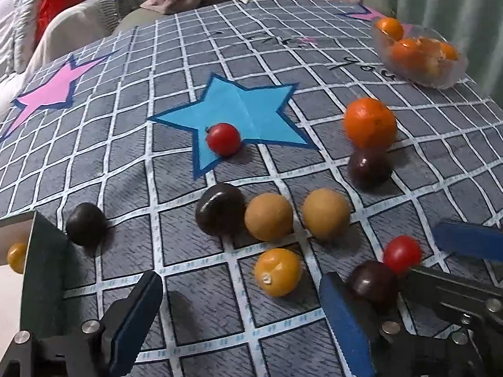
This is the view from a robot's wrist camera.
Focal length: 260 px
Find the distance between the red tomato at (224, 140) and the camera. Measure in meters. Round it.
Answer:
Roughly 0.16 meters
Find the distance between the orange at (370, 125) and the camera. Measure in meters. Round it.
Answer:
Roughly 0.14 meters
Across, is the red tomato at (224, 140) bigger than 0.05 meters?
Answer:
No
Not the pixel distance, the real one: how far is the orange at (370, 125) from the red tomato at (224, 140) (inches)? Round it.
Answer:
Roughly 4 inches
